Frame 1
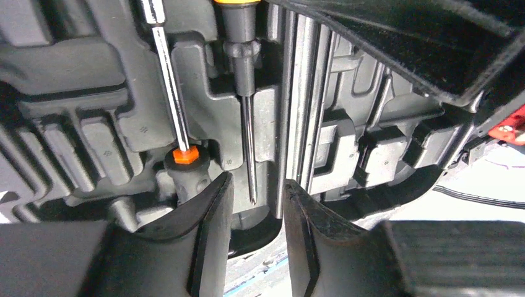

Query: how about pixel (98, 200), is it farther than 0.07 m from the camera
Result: yes
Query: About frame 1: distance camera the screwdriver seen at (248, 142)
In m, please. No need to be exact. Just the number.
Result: 0.15
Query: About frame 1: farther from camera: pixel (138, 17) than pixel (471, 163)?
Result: no
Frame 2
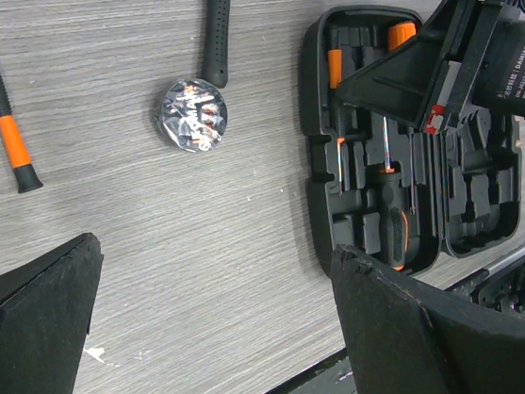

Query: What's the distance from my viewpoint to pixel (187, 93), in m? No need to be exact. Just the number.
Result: 0.29
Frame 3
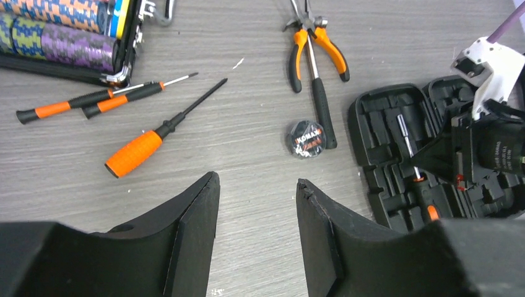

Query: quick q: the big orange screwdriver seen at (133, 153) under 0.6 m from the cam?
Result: yes
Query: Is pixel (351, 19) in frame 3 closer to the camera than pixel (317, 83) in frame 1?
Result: no
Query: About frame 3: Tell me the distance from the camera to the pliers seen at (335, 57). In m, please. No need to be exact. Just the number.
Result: 0.41
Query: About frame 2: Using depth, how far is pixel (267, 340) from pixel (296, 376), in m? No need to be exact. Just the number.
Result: 0.06
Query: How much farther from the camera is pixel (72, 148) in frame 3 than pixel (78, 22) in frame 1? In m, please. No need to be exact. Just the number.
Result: 0.20
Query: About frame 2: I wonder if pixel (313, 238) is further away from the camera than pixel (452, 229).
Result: no
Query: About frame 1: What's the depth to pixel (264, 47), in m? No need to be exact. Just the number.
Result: 0.13
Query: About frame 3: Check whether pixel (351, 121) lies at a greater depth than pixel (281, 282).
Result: yes
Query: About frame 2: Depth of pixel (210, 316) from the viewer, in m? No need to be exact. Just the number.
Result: 0.33
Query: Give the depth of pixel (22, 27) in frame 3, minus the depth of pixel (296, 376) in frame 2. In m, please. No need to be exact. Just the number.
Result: -0.12
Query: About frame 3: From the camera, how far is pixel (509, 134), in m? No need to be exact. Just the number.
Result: 0.27
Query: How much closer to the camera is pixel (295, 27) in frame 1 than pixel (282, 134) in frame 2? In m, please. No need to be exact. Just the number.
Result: 0.24
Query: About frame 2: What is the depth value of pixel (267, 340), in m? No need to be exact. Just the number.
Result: 0.36
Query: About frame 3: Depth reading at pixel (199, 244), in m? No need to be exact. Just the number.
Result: 0.10
